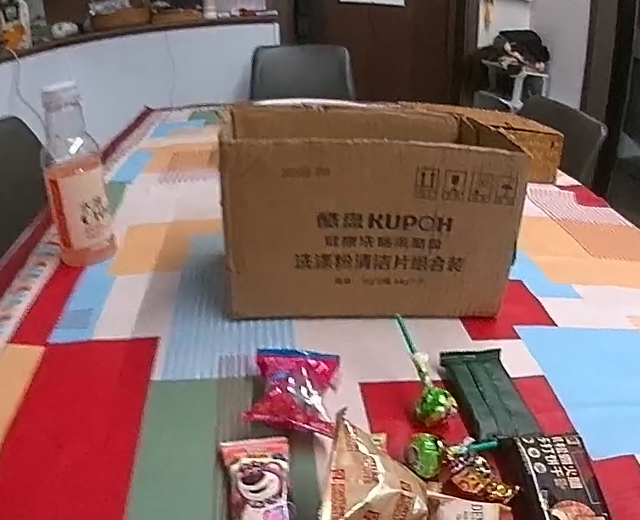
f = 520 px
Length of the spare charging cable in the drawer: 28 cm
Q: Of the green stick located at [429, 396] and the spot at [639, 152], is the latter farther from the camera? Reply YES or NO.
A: YES
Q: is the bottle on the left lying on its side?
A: No, it's standing upright.
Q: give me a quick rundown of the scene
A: A table with a colorful patchwork-style cover holds a big open carton, with a bottle of pinkish drink to its left. Wrapped snacks and lollipops are scattered near the front. Dark chairs sit around the table, and there's a counter with stuff on it in the back.
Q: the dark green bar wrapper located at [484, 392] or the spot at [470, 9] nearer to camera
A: The dark green bar wrapper located at [484, 392]
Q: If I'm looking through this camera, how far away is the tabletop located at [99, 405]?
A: ~32.8 centimetres
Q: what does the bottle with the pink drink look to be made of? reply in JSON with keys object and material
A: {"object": "drink bottle", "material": "clear plastic"}
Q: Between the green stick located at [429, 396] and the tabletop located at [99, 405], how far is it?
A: ~22.5 centimetres
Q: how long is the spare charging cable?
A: The spare charging cable is 28 cm long.
